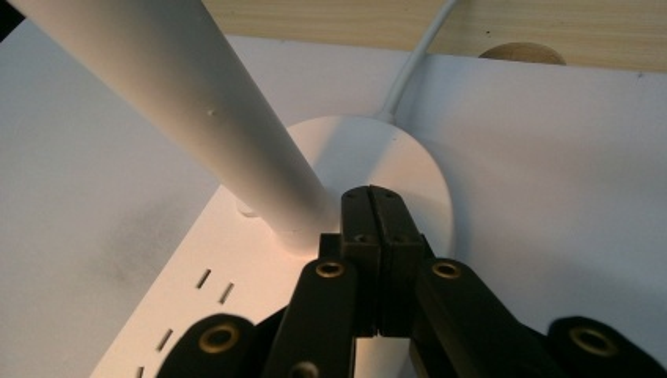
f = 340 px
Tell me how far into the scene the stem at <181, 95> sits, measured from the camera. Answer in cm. 6.0
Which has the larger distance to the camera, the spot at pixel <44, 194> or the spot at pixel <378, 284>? spot at pixel <44, 194>
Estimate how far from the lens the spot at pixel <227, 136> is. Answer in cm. 7.1
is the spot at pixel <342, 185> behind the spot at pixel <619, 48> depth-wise no
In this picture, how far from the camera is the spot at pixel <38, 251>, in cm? 21.2
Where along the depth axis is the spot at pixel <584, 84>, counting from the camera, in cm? 15.0
